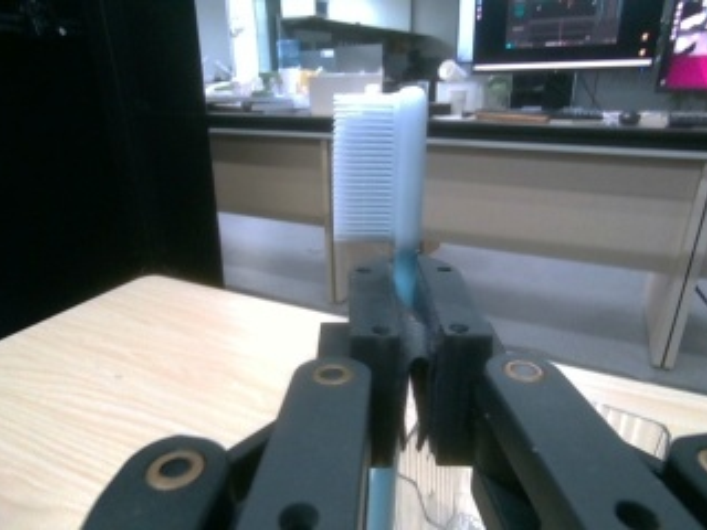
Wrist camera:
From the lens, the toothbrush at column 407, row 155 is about 9.7 cm away.
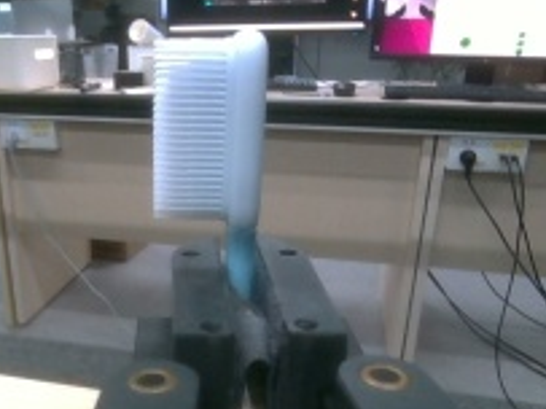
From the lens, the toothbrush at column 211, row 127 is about 9.9 cm away.
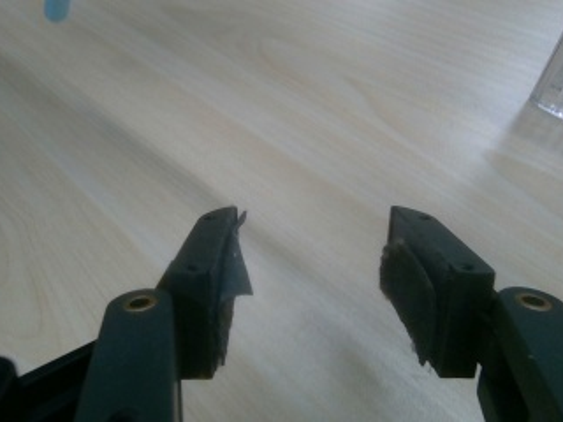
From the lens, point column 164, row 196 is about 18.0 cm away.
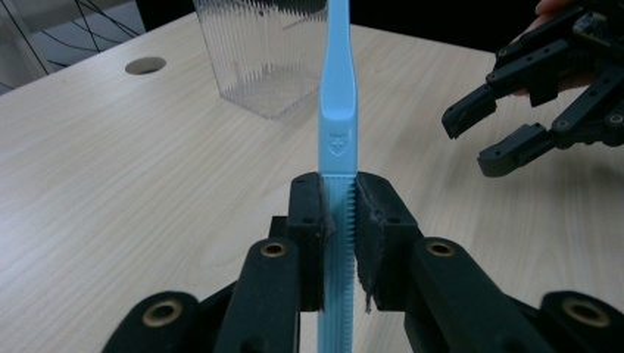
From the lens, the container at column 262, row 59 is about 26.7 cm away.
